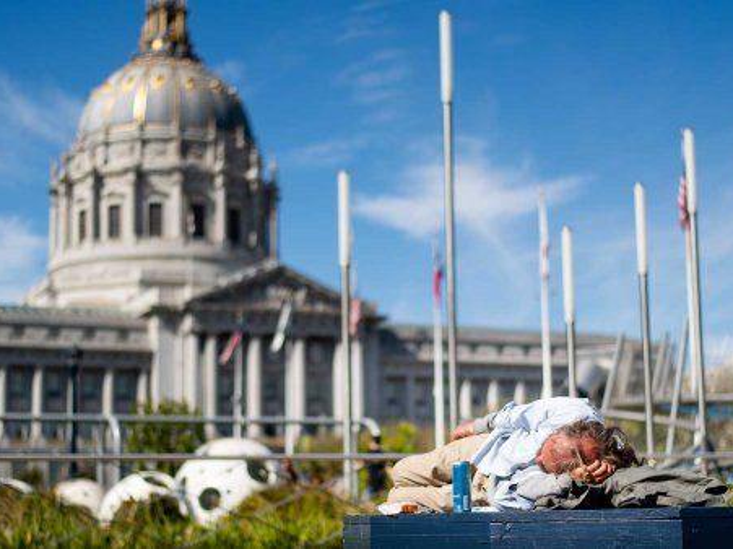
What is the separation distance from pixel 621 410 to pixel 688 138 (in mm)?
10149

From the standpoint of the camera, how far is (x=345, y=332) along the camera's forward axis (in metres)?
20.5

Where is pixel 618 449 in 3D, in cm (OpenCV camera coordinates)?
(88, 61, 479)

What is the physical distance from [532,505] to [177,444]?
4554 centimetres

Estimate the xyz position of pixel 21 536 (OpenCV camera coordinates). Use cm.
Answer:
(-290, 221, 1154)

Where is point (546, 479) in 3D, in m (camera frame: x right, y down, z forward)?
(0.60, 0.68, 4.55)

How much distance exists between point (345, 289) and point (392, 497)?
1545 centimetres

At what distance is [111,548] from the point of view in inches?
461

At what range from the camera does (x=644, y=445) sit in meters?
24.8

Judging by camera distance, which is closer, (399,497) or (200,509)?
(399,497)

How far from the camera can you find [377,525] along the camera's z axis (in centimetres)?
473

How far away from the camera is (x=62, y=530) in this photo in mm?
12154

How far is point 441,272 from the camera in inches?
1504

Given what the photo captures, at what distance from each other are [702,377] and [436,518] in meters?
14.2

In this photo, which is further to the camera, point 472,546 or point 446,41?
point 446,41

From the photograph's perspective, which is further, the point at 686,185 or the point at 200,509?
the point at 686,185

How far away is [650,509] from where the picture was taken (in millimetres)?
4083

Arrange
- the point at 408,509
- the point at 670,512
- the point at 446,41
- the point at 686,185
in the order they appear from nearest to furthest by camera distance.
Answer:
the point at 670,512
the point at 408,509
the point at 446,41
the point at 686,185

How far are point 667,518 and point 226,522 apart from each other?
33.1 ft

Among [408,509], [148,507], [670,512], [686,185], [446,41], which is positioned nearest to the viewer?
[670,512]

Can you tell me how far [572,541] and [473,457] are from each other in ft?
2.99

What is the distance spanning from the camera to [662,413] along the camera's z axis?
29545 mm

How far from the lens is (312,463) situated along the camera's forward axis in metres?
26.1
